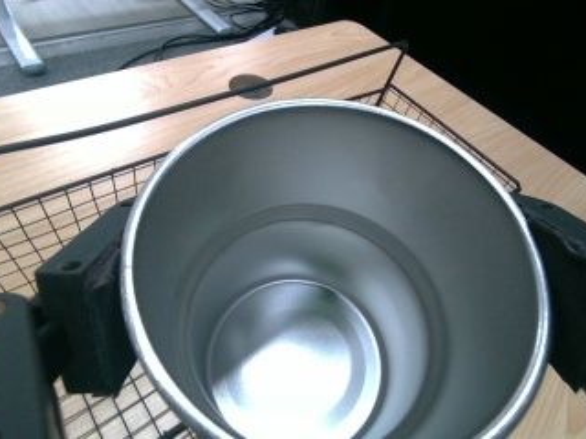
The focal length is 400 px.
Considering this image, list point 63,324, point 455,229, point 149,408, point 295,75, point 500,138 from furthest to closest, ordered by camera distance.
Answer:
point 500,138, point 295,75, point 149,408, point 455,229, point 63,324

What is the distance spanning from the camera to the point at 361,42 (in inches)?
22.19

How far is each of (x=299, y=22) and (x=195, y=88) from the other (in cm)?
153.2

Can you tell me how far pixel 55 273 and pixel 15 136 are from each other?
353 millimetres

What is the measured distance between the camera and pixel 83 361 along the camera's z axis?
0.232 feet

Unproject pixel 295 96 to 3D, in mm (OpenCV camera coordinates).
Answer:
(4, -146, 468)

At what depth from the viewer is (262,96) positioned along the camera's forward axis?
44.2cm

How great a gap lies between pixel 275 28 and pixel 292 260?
187.9 centimetres

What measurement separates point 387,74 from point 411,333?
0.482 meters

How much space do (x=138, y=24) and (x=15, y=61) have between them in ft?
1.682

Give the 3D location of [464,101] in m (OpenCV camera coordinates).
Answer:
(0.223, -0.154, 0.507)

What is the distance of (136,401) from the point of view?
22.9 cm

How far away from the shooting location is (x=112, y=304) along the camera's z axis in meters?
0.073

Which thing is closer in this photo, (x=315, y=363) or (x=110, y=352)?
(x=110, y=352)

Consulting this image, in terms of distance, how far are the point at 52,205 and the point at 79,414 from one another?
16.0 centimetres

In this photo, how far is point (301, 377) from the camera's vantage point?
10.4cm

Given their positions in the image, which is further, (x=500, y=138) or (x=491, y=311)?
(x=500, y=138)

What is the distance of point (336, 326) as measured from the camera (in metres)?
0.113

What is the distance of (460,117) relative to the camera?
0.479 meters

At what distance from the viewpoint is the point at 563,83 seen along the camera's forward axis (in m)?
0.784

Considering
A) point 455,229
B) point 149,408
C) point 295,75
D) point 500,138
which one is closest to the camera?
point 455,229

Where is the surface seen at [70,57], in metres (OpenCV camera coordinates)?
(-0.834, -0.609, 1.499)

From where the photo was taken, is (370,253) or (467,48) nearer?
(370,253)
